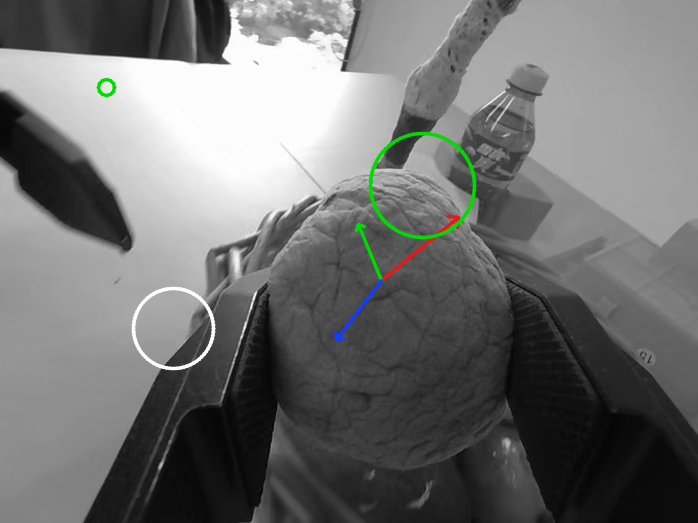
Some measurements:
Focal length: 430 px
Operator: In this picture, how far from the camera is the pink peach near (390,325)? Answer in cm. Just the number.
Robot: 7.2
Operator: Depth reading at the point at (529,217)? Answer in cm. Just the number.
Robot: 45.2
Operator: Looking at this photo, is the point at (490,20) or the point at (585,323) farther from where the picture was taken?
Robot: point at (490,20)
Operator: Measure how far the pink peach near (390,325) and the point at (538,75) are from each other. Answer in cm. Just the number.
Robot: 37.1
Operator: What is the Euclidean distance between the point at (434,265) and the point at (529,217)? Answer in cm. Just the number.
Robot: 41.9
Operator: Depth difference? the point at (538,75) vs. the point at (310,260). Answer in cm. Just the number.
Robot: 28.4
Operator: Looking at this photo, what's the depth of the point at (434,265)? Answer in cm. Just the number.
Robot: 7.7
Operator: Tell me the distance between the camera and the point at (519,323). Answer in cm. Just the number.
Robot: 8.1
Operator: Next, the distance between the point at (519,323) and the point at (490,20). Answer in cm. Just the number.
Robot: 14.0
